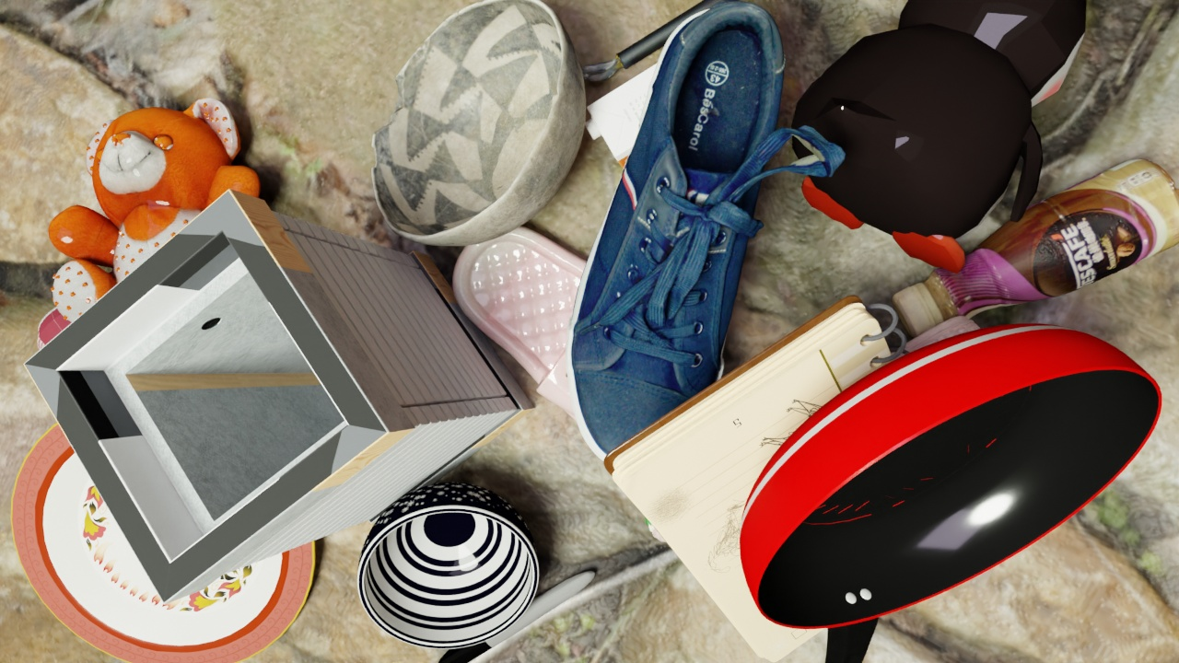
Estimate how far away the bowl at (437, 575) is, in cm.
59.2
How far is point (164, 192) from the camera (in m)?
0.596
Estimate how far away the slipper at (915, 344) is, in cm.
53.5
